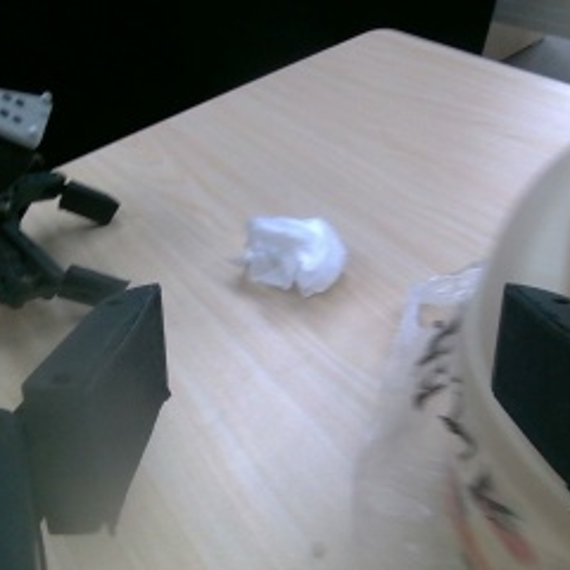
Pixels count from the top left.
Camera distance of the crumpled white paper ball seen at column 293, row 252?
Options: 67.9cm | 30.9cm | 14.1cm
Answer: 30.9cm
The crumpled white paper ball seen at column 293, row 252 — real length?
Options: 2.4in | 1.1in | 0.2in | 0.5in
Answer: 2.4in
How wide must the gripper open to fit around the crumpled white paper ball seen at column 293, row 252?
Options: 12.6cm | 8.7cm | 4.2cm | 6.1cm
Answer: 4.2cm
